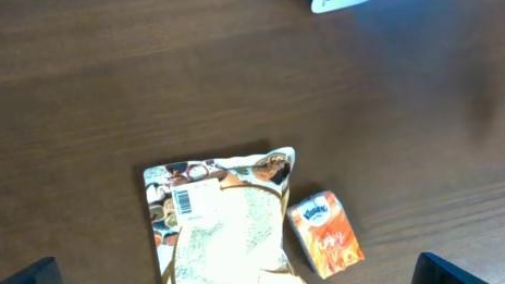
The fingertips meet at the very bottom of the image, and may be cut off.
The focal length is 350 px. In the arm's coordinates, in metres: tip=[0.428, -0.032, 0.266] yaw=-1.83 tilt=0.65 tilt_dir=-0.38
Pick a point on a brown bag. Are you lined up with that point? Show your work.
Brown bag: pixel (223, 252)
Where the gripper would land, going straight down: (215, 233)
Offset right in the picture ≈ 0.009 m
Offset up in the picture ≈ -0.017 m
Picture right, in the arm's axes = (cos(yaw), sin(yaw)) = (cos(-1.83), sin(-1.83)) = (-0.256, -0.967)
Picture up, in the arm's axes = (-sin(yaw), cos(yaw)) = (0.967, -0.256)
Move = offset right × picture right + offset up × picture up = 0.009 × (-0.256, -0.967) + (-0.017) × (0.967, -0.256) = (-0.019, -0.004) m
Target = tip + move = (0.428, -0.032) + (-0.019, -0.004) = (0.409, -0.036) m
Length of the move = √((-0.019)² + (-0.004)²) = 0.019 m
Lined up (within 0.02 m)? 0.019 < 0.02, so yes
